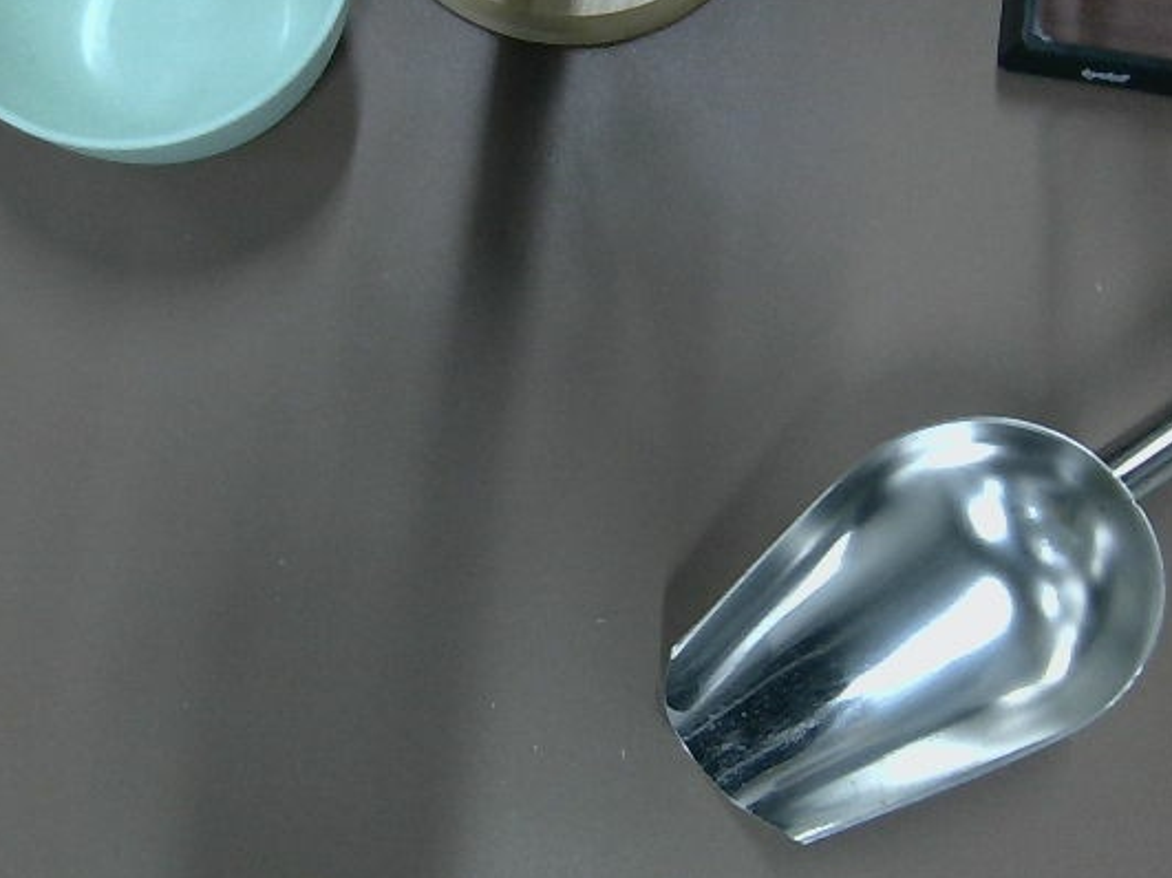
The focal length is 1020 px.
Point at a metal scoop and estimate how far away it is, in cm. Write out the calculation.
Position in the image: (932, 634)
Edges: (672, 725), (1144, 515)
Apparent span = √((1144 - 672)² + (725 - 515)²) = 517 px
True span ≈ 15.3 cm
Distance = focal length · true span / apparent span = 1020 · 15.3 / 517 = 30.2 cm
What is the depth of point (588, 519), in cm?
33.8
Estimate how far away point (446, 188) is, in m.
0.353
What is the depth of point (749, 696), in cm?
32.0
